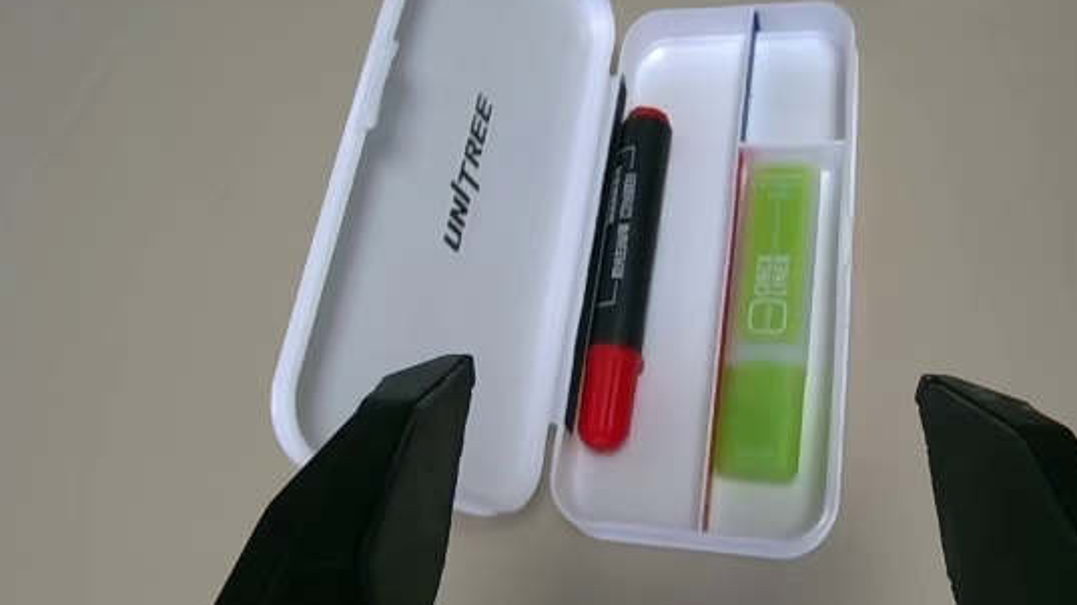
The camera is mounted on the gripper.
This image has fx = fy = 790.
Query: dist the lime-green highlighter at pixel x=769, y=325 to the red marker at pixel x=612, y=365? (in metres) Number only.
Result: 0.050
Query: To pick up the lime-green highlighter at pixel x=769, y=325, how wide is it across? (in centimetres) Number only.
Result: 2.5
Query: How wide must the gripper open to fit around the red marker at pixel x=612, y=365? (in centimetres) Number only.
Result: 1.6
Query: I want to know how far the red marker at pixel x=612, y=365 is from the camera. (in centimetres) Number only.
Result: 25.0
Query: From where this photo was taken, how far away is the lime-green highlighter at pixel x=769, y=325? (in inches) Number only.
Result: 9.6
